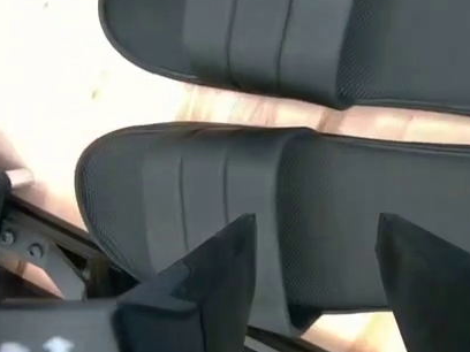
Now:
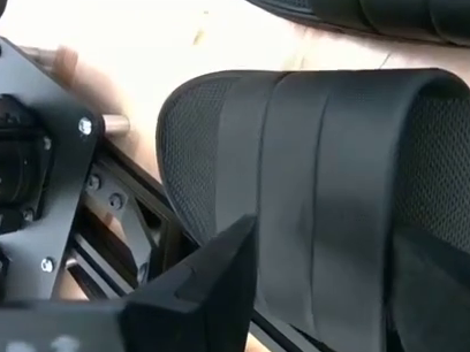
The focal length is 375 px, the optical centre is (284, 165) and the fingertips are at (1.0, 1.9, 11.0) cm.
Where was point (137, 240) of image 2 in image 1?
[66, 280]
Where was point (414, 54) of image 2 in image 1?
[275, 104]
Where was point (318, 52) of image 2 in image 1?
[205, 103]
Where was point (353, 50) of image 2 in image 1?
[232, 101]
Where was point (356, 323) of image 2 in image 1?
[268, 300]
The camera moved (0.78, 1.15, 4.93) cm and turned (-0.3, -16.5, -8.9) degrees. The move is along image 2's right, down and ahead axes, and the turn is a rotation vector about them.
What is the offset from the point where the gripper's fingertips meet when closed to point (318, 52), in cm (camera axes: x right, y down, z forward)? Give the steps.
Match in image 1: (205, 103)
Lens distortion: small
Corrected for the turn = (205, 103) rotated by (0.3, 16.5, 8.9) degrees = (324, 99)
Parallax in y = 99 - 52 = 47 px
Pixels from centre = 99 - 165 = -66 px
Depth = (focal length * move down - pixels from centre * move ahead) / parallax = (375 * 1.15 - (-66) * 4.93) / 47 = (431.25 - (-325.38)) / 47 = 756.63 / 47 = 16.1 cm
Right of the camera = (x - centre x) * depth / focal length = (318 - 284) * 16.1 / 375 = 1.5 cm
Down from the camera = (y - centre y) * depth / focal length = (52 - 165) * 16.1 / 375 = -4.9 cm
Offset = (right, down, depth) - fingertips = (1.5, -4.9, 16.1) - (1.0, 1.9, 11.0) = (0.5, -6.8, 5.1) cm
Between the fingers? no
